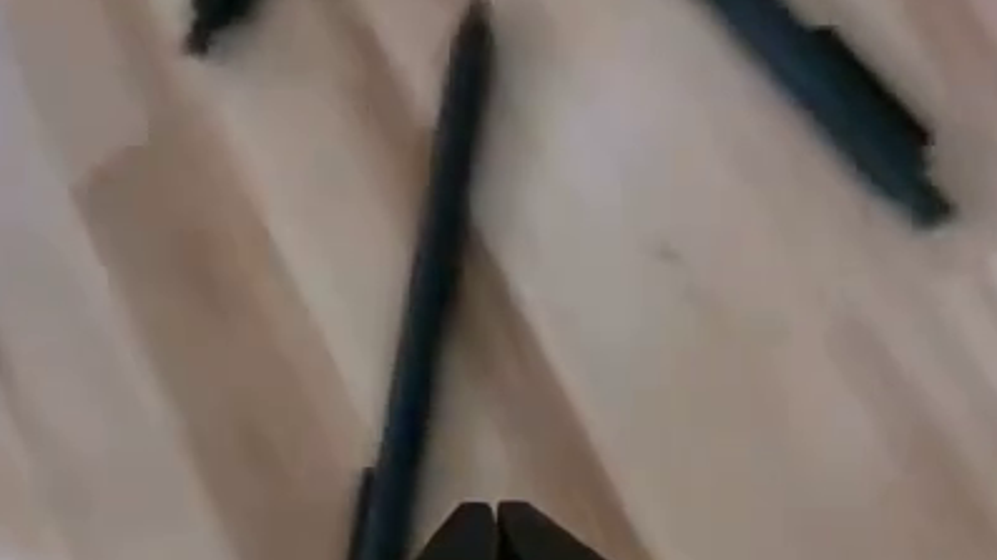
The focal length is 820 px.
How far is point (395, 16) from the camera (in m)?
0.178
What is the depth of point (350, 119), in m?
0.182
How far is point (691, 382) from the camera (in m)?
0.162
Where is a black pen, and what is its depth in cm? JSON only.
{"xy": [872, 129], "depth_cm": 14.5}
